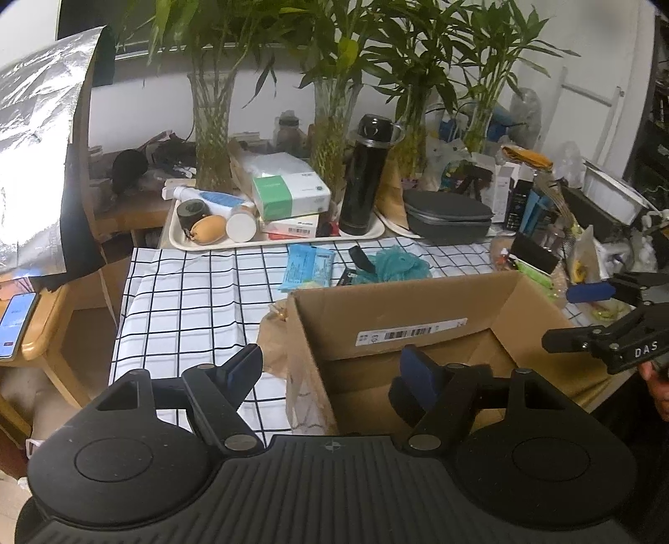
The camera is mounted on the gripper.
Distance between the tray at (208, 245) and the spot at pixel (325, 27) please
Use millimeters.
Answer: 502
depth of the tray at (208, 245)
Use millimeters.
Answer: 509
Let me check the distance from the blue packet at (307, 268) to the black flask at (366, 176). Use millimeters.
Answer: 208
Of the spot at pixel (110, 286) and the blue packet at (307, 268), which sits deeper in the scene?
Answer: spot at pixel (110, 286)
Give the 3D distance separating the spot at pixel (490, 43) and the spot at pixel (382, 305). Use millimeters.
Answer: 837
